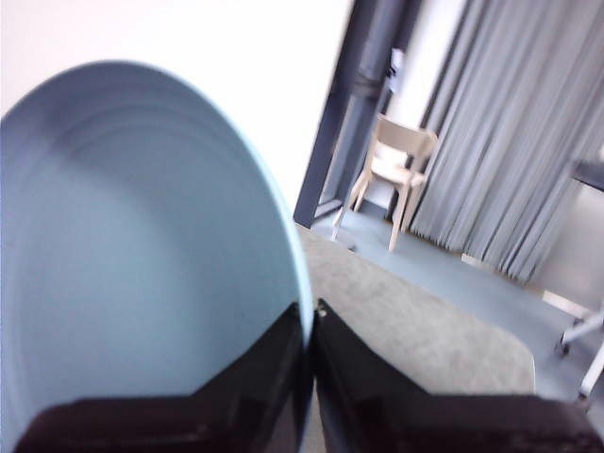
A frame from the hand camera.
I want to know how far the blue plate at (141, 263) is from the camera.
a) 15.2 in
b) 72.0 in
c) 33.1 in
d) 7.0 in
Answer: d
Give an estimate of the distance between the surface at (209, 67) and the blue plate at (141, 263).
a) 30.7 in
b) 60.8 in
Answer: a
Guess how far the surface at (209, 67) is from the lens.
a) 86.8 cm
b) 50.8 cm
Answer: a
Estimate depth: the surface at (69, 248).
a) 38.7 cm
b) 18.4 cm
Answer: b
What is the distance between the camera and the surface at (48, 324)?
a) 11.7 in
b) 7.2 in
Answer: b
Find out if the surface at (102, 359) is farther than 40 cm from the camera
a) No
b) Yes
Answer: a
